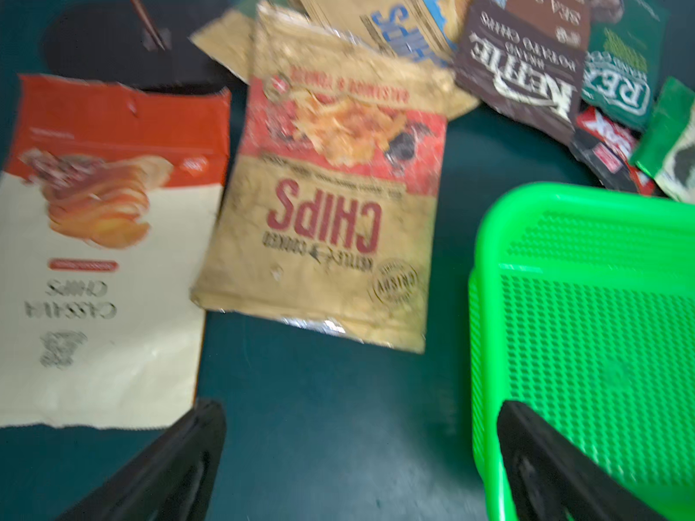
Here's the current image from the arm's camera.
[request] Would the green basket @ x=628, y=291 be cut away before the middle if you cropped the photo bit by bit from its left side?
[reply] No.
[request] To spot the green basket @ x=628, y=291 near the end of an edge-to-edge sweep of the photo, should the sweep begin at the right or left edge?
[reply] Left.
